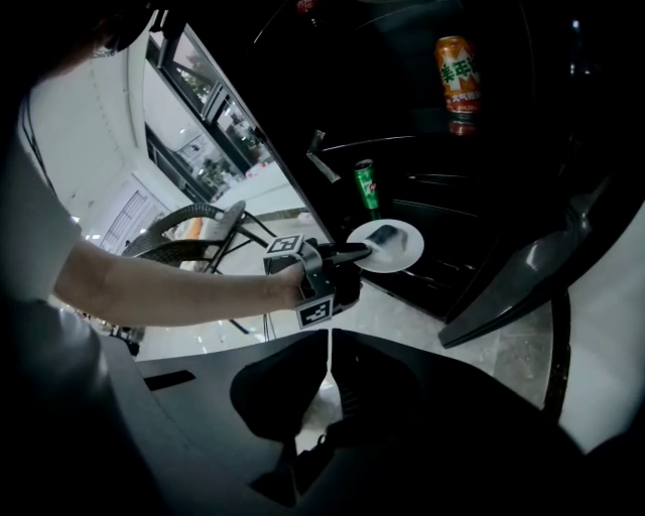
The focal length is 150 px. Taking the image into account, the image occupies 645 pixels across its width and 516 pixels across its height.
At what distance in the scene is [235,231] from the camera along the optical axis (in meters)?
0.481

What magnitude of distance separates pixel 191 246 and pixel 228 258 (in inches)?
37.64

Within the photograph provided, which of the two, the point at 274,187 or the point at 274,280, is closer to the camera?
the point at 274,280

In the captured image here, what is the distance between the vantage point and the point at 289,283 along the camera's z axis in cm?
21.9

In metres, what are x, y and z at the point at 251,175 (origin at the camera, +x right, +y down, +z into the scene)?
(-0.628, -0.660, 1.052)

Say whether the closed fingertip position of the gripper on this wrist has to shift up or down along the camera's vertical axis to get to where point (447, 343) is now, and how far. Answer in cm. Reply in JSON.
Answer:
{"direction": "down", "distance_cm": 15.1}

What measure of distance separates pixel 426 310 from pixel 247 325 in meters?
0.810

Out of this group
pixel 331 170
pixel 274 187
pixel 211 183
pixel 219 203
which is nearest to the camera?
pixel 331 170

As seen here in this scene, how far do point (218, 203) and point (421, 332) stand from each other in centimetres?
216.6

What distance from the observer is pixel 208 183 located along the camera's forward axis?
1900 millimetres

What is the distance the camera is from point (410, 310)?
17.41 inches

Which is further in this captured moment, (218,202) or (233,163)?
(218,202)

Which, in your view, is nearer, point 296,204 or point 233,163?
point 296,204

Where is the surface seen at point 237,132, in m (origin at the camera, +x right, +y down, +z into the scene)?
(-0.790, -1.072, 0.959)

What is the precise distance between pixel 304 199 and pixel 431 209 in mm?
297

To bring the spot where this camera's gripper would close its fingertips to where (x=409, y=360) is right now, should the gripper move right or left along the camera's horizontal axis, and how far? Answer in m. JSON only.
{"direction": "right", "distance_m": 0.046}

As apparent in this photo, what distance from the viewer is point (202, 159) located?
1.406 m

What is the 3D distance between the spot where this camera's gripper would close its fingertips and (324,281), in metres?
0.110

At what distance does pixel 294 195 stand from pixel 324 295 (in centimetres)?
83.3

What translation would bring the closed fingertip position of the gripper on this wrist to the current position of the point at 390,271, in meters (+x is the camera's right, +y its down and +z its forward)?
(0.112, -0.030, 0.150)

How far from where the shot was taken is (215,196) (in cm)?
195.1

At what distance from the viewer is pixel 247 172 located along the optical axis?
1.033 m

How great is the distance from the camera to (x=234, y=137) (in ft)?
3.311

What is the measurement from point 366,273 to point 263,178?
939 millimetres

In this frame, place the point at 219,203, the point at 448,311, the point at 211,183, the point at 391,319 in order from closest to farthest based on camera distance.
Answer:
1. the point at 448,311
2. the point at 391,319
3. the point at 219,203
4. the point at 211,183

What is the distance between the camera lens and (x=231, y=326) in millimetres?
756

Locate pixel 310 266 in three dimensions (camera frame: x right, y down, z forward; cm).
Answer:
(-2.8, 1.2, 22.3)
